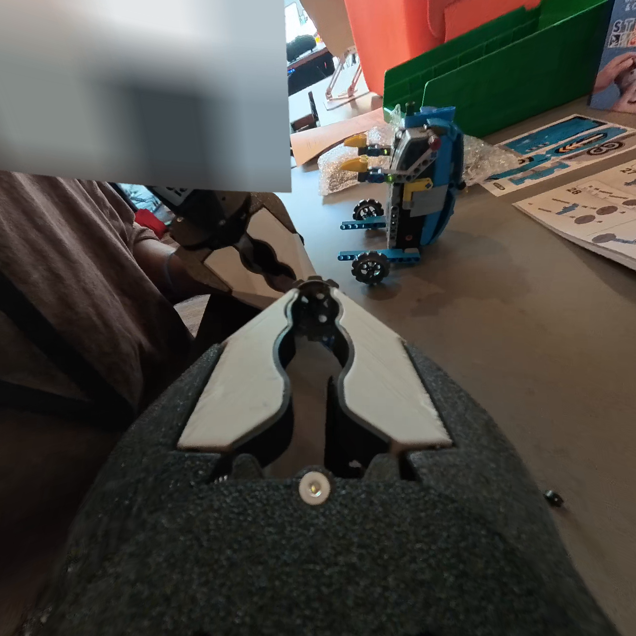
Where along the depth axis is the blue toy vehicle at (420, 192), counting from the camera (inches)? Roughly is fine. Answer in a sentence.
The distance between the lens and the blue toy vehicle at (420, 192) is 9 inches.
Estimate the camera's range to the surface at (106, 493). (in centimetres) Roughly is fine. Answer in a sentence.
In this image, the depth of the surface at (106, 493) is roughly 5 centimetres.
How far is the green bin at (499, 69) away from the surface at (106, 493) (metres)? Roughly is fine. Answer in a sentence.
The distance from the green bin at (499, 69) to the surface at (106, 493) is 0.55 metres.
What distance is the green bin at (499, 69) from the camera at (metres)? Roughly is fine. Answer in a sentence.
The range from the camera to the green bin at (499, 69) is 0.36 metres.
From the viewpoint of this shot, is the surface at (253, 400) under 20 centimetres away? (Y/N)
Y
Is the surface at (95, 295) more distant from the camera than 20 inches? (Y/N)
N
